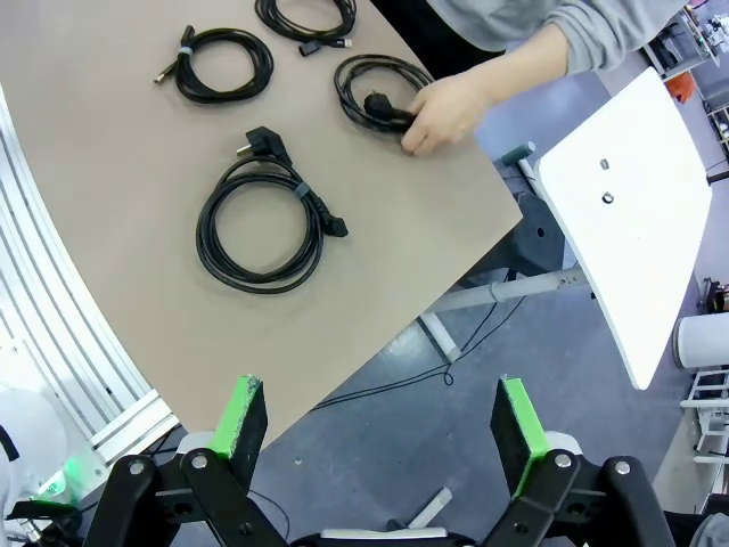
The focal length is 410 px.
Query: Depth to the spot at (x=647, y=366), please. Answer in centimeters. Tell me briefly.
Result: I'd estimate 80.3 centimetres.
Query: Depth to the spot at (x=458, y=145), please. Answer in centimeters. Tell me briefly.
Result: I'd estimate 62.7 centimetres.
Query: Depth to the spot at (x=286, y=154), please. Answer in centimeters. Tell me briefly.
Result: I'd estimate 47.8 centimetres.
Query: Depth to the spot at (x=589, y=226), please. Answer in centimeters. Tell me briefly.
Result: I'd estimate 76.3 centimetres.
